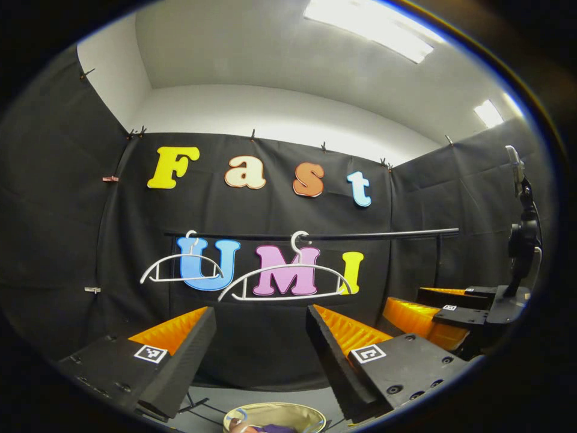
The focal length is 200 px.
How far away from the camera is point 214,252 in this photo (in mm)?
870

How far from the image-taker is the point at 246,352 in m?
0.767

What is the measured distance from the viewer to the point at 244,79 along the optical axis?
1.683 metres

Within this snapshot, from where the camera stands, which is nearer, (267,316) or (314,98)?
(267,316)

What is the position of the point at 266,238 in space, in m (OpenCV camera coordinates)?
(-0.057, 0.065, 0.499)

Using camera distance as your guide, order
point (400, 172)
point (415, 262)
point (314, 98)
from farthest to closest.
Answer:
point (314, 98), point (400, 172), point (415, 262)

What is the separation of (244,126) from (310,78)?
1.071 m

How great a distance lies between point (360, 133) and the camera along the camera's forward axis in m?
1.798

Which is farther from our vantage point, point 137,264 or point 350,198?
point 350,198

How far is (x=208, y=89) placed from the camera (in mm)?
1626

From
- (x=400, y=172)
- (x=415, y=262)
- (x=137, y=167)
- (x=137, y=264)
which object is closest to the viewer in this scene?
(x=137, y=264)

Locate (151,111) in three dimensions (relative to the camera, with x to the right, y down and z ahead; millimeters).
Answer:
(-1382, -1289, 1351)

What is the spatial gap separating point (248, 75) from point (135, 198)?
77.55 inches

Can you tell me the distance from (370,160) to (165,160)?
140.6cm

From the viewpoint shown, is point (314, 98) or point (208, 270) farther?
point (314, 98)

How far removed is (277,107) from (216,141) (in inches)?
42.48

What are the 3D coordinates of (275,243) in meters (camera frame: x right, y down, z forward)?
(-0.065, 0.156, 0.977)

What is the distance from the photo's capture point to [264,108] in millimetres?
1677

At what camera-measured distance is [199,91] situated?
5.226 ft

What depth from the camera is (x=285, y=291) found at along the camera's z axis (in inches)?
36.21

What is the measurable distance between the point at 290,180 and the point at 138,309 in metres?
1.195

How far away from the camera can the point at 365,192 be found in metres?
1.212

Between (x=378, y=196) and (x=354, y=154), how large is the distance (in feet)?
1.356
